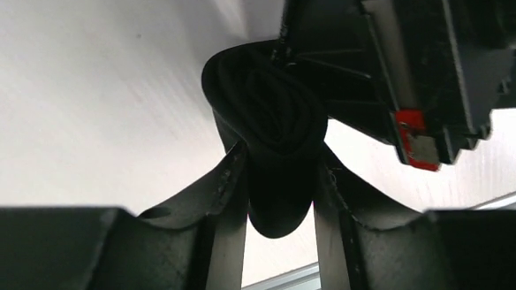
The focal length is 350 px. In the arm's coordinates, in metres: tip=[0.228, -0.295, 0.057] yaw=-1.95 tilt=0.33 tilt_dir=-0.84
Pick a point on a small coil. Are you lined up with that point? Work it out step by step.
Small coil: pixel (266, 113)
Where the gripper would land: (278, 143)
Gap right in the image ≈ -0.005 m
Gap up in the image ≈ 0.020 m
Image right, in the arm's axes = (cos(yaw), sin(yaw)) = (cos(-1.95), sin(-1.95)) = (-0.370, -0.929)
Image up, in the arm's axes = (-sin(yaw), cos(yaw)) = (0.929, -0.370)
Move = gap right × image right + gap up × image up = -0.005 × (-0.370, -0.929) + 0.020 × (0.929, -0.370) = (0.020, -0.003) m
Target = tip + move = (0.228, -0.295) + (0.020, -0.003) = (0.248, -0.298) m
Length of the move = √(0.020² + (-0.003)²) = 0.02022 m
Lined up (within 0.02 m)? 0.02022 ≥ 0.02, so no
